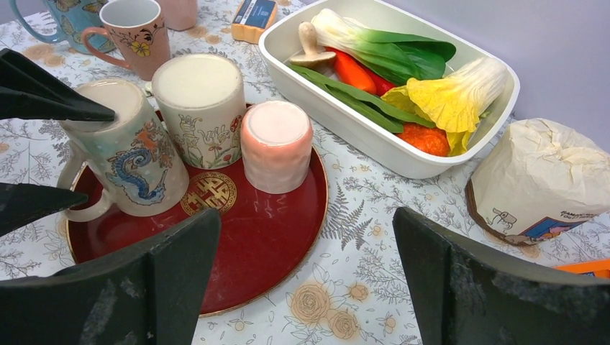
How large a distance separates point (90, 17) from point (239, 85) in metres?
0.330

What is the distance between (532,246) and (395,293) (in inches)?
7.90

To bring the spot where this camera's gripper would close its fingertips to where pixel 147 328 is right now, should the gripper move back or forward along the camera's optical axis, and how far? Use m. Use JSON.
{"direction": "back", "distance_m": 0.065}

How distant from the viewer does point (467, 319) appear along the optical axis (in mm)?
82

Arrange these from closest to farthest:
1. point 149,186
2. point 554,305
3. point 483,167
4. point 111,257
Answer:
point 554,305, point 111,257, point 149,186, point 483,167

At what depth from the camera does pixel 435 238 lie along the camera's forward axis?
0.102 metres

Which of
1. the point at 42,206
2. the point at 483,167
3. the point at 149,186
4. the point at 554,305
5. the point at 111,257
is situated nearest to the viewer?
the point at 554,305

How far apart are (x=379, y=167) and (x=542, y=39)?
0.307 meters

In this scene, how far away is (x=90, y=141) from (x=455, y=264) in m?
0.298

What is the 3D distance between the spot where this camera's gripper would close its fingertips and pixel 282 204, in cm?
25.1

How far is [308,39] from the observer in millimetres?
503

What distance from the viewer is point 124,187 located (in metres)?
0.317

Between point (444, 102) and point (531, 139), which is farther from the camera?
point (444, 102)

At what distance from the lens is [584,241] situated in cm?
40.8

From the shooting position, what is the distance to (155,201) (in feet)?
1.168

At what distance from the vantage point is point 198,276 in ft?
0.397

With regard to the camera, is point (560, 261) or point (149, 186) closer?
point (149, 186)

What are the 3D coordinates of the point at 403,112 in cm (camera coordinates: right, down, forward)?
(13.1, -8.7, 42.5)

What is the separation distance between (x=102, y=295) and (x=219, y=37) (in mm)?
613

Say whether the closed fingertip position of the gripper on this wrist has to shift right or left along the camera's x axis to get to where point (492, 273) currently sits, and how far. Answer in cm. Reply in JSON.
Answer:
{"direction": "right", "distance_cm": 4.4}

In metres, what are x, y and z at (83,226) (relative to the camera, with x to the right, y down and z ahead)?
(-0.259, 0.058, 0.354)

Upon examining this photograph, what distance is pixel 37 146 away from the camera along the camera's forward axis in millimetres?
420

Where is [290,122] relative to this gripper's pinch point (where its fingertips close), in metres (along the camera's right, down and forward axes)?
(-0.020, -0.080, 0.209)

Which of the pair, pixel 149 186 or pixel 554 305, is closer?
pixel 554 305

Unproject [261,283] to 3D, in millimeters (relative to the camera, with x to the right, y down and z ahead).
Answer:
(-51, 118, 341)

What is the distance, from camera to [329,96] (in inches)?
15.87

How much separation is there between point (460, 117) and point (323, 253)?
24.3 centimetres
